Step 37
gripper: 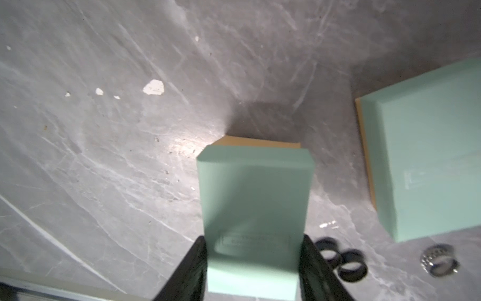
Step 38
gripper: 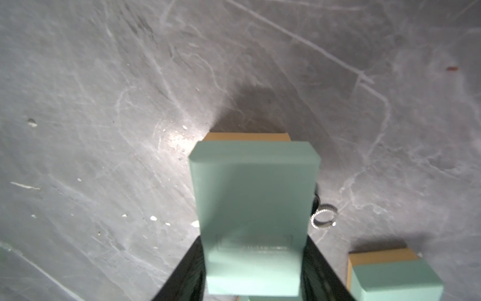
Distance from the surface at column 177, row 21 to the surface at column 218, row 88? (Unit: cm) 3.4 cm
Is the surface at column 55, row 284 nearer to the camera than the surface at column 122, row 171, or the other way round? the surface at column 122, row 171
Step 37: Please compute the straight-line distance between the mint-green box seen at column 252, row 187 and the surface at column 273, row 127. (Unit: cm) 4.9 cm
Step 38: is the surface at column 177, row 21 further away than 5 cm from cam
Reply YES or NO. YES
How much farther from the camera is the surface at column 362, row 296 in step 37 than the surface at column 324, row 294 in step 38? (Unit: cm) 9.1 cm
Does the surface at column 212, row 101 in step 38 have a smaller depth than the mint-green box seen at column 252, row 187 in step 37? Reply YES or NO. NO
